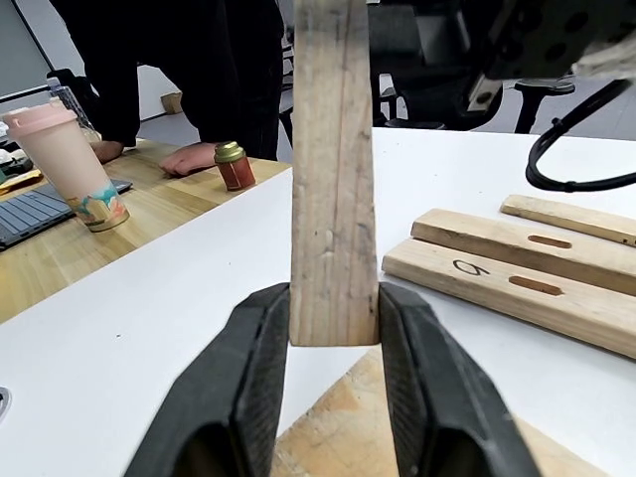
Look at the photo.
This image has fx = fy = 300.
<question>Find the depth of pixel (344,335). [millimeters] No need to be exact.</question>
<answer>~94 mm.</answer>
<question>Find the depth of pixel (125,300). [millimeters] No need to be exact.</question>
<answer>~311 mm.</answer>
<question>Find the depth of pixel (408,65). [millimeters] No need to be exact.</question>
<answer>~139 mm.</answer>
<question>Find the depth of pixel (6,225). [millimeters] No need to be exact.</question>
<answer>~556 mm.</answer>
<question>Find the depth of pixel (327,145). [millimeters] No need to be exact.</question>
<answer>~102 mm.</answer>
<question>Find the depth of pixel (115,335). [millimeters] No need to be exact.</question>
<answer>~274 mm.</answer>
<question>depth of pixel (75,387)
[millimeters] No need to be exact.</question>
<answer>~236 mm.</answer>
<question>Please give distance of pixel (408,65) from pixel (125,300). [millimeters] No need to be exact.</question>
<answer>~327 mm.</answer>
